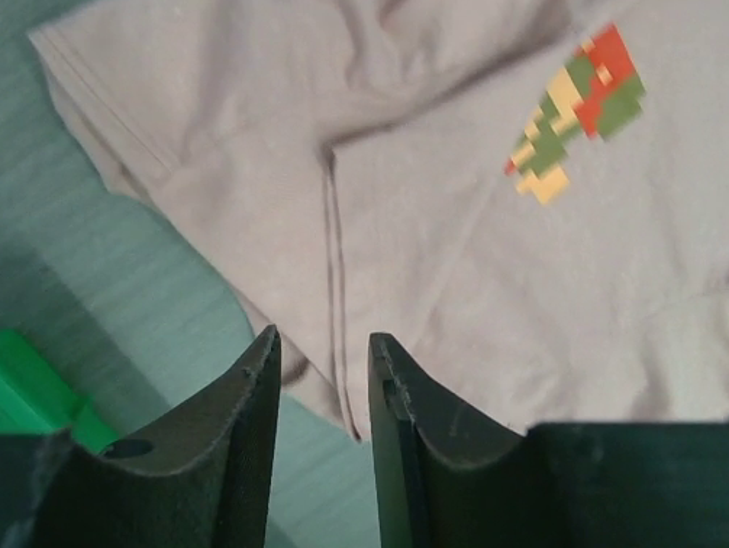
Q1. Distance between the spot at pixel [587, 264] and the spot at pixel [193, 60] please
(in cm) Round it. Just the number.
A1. 24

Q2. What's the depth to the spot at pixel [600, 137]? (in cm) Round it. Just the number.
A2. 31

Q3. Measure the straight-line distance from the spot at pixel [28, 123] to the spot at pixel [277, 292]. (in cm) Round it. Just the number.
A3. 14

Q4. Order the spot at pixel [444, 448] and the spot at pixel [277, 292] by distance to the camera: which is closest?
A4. spot at pixel [444, 448]

